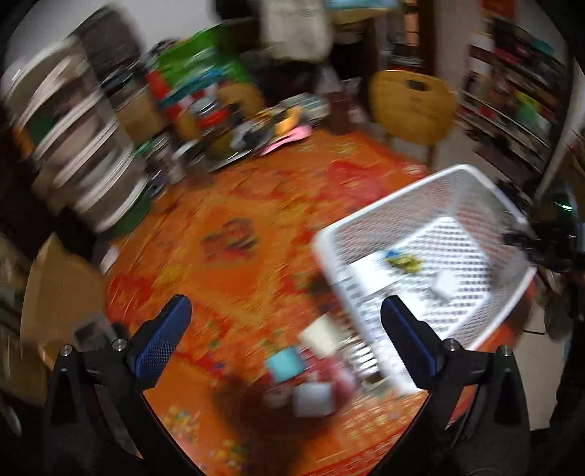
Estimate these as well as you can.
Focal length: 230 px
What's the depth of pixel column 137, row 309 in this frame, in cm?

38.8 cm

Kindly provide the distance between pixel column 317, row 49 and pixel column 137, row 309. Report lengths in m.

0.958 m

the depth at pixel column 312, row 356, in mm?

292 mm

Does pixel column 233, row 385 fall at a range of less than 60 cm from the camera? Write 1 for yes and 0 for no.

1

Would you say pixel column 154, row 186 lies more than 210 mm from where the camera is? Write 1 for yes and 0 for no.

1

